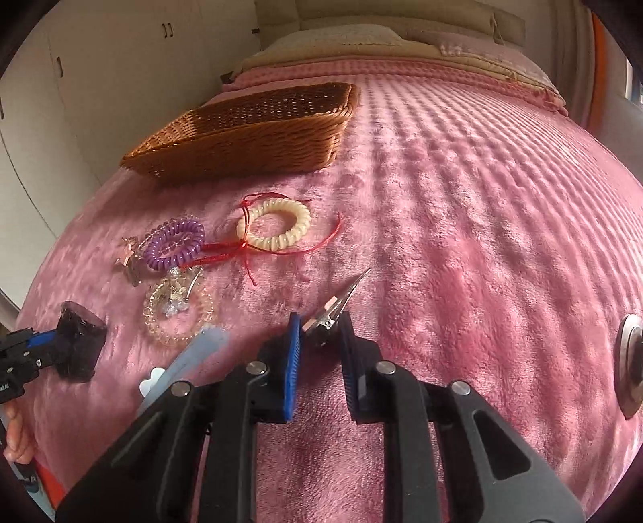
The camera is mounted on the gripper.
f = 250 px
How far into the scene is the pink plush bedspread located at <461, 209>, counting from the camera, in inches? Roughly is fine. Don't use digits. seven inches
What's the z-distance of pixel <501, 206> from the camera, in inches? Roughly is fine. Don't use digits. seven inches
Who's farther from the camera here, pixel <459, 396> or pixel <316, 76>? pixel <316, 76>
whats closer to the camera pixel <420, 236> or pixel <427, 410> pixel <427, 410>
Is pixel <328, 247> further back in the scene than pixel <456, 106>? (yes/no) no
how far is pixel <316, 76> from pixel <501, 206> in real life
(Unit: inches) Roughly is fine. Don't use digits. thirty-three inches
